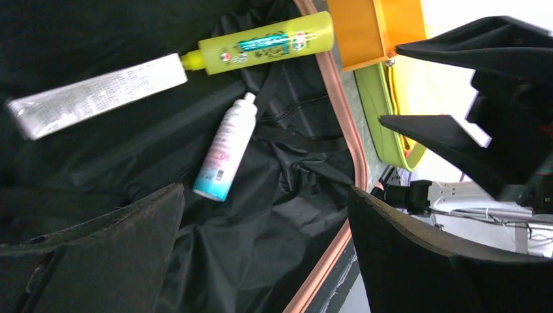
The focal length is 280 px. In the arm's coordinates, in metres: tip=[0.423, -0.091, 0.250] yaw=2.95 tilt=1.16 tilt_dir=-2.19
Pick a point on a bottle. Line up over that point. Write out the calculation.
Bottle: pixel (298, 37)
Where the gripper would land: (132, 187)
Offset right in the image: about 0.152 m
Offset up in the image: about 0.187 m
Image right, in the arm's axes = (cos(yaw), sin(yaw)) = (cos(2.95), sin(2.95)) = (-0.982, 0.190)
Image up, in the arm's axes = (-sin(yaw), cos(yaw)) = (-0.190, -0.982)
Move = offset right * image right + offset up * image up = 0.152 * (-0.982, 0.190) + 0.187 * (-0.190, -0.982) = (-0.185, -0.155) m
Target = tip + move = (0.423, -0.091) + (-0.185, -0.155) = (0.238, -0.246) m
Length of the move = sqrt((-0.185)^2 + (-0.155)^2) = 0.241 m
Lined up before the move (within 0.02 m)? 0.241 >= 0.02, so no
